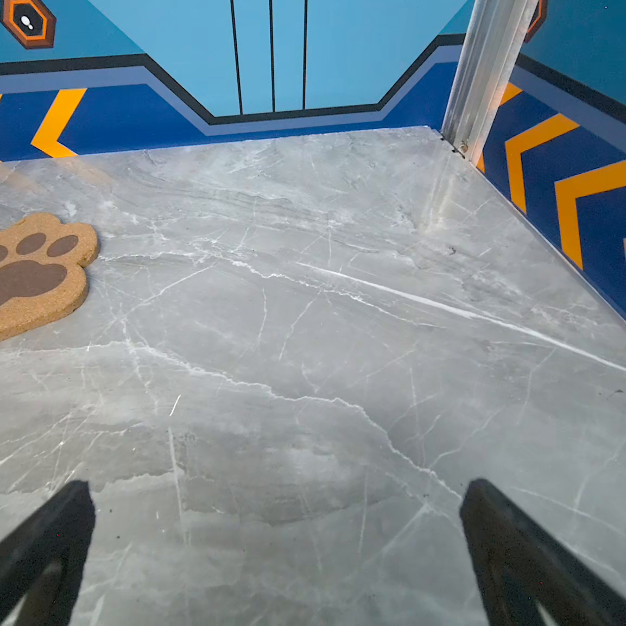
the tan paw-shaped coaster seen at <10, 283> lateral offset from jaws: 18.7 cm left
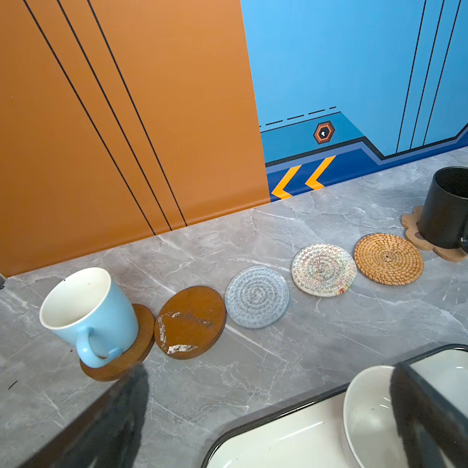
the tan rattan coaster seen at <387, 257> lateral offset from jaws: 20.1 cm right
